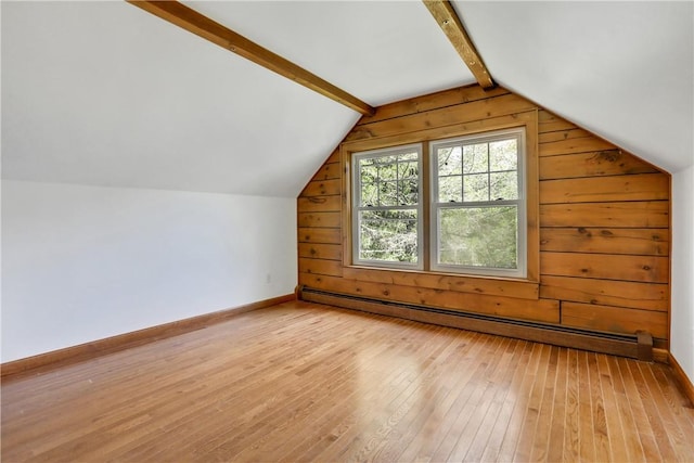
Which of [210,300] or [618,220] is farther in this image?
[210,300]

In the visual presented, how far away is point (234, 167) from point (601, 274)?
11.8ft

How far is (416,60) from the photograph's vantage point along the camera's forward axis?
9.29ft

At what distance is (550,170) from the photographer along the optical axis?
3010 millimetres

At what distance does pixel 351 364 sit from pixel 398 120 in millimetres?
2681

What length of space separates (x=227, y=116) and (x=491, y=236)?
276 centimetres

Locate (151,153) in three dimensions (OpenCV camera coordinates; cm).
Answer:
(-170, -68, 294)

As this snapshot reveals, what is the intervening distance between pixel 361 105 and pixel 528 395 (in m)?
3.14

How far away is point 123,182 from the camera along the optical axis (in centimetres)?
306

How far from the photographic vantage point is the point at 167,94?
99.2 inches

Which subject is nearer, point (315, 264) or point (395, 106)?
point (395, 106)

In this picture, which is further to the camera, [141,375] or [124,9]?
[141,375]

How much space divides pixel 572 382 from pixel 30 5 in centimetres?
380

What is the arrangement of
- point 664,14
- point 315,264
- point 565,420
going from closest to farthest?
point 664,14
point 565,420
point 315,264

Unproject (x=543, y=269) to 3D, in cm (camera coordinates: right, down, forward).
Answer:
(179, 34, 307)

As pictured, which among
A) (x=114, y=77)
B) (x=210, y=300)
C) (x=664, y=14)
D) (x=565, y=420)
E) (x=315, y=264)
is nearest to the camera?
(x=664, y=14)

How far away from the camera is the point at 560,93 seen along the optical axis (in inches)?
92.7

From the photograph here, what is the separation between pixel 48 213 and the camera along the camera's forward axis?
2.68m

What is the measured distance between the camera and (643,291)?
2670mm

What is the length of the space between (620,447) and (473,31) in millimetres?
2455

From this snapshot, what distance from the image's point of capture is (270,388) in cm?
223

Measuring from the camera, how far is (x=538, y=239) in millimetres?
3066

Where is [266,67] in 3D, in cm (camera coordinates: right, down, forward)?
(-64, -129, 267)
